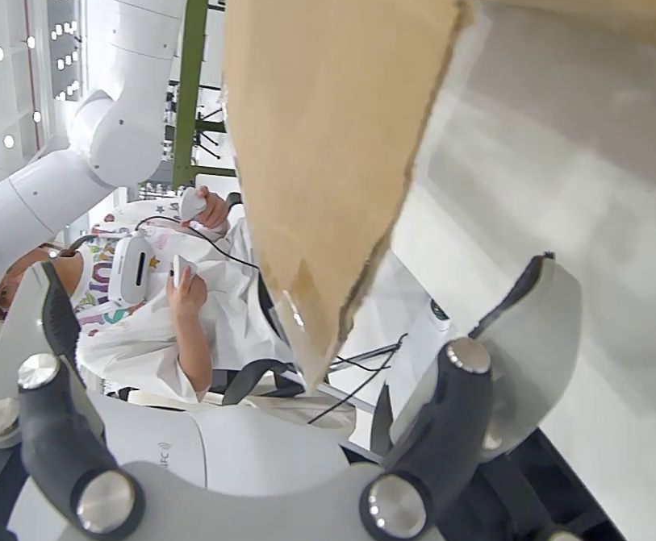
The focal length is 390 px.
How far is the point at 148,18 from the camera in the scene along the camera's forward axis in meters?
0.374

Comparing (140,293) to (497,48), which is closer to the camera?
(497,48)

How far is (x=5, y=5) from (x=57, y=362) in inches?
319.61

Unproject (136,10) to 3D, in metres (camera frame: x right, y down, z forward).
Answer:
(-0.206, -0.283, 0.365)

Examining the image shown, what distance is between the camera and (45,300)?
8.8 cm

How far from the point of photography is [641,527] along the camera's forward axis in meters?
0.186

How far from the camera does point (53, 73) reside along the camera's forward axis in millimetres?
5630

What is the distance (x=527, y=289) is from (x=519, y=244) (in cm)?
17.7

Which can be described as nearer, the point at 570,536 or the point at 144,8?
the point at 570,536

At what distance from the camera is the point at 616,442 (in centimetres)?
19.9

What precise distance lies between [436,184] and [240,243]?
59.7 cm

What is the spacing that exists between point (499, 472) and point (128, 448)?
1.137ft

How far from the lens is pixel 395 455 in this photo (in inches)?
2.95

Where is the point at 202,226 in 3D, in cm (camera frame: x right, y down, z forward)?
(-29.8, -10.4, 87.3)

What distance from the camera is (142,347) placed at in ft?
2.649

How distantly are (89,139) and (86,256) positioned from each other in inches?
19.59

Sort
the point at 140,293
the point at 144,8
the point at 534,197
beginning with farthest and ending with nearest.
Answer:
the point at 140,293 → the point at 144,8 → the point at 534,197

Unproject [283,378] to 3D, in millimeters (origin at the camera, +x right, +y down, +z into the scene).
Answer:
(-101, 231, 841)

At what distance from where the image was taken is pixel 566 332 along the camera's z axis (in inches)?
3.33

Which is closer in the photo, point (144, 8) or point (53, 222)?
point (144, 8)

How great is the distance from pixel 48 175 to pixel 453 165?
45.1 centimetres

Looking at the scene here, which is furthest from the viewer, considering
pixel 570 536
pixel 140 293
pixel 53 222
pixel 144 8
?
pixel 140 293

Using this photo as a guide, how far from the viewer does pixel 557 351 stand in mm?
85
